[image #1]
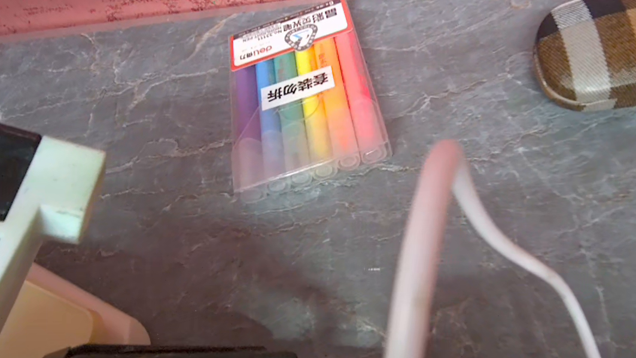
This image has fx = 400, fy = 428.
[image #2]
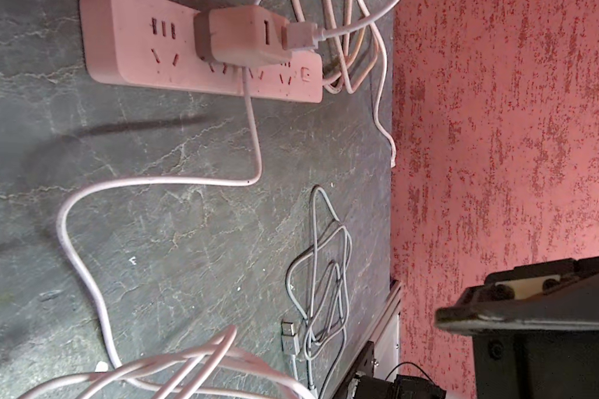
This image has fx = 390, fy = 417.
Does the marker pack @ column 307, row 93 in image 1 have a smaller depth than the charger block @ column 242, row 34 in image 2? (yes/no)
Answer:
no
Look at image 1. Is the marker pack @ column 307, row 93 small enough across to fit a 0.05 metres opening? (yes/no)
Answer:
no
